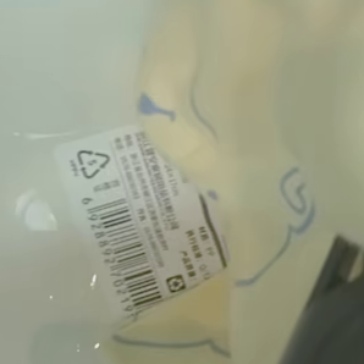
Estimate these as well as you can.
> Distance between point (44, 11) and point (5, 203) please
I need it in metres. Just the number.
0.05
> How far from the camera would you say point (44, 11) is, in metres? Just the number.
0.18
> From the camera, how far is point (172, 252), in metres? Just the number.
0.19
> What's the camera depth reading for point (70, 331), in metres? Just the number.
0.20
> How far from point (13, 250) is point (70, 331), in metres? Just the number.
0.03
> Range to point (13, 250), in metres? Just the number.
0.20
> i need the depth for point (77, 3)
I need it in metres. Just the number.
0.18
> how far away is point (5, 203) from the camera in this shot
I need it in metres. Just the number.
0.19
